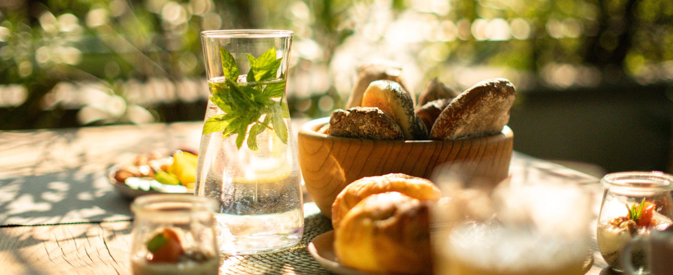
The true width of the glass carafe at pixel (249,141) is 11 centimetres.
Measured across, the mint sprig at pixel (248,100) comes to 11 centimetres.
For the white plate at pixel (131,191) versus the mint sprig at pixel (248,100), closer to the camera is the mint sprig.
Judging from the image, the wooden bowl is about 26 centimetres long.
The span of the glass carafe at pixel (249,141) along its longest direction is 26 centimetres.
